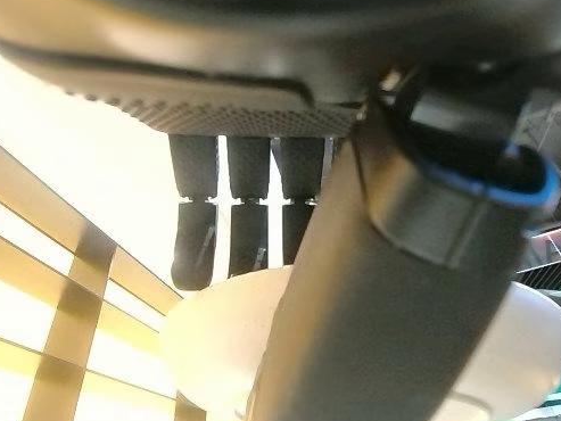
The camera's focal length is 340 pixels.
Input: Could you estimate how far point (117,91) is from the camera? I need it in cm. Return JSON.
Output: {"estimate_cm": 6.4}
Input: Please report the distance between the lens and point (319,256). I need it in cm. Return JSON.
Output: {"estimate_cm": 6.4}
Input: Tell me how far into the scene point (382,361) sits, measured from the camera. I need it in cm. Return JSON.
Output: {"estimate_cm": 6.2}
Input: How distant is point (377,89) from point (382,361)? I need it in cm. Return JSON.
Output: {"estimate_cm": 4.8}
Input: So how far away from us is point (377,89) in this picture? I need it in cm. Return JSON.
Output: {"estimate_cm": 5.7}
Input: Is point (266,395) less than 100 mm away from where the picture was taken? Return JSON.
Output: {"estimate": true}
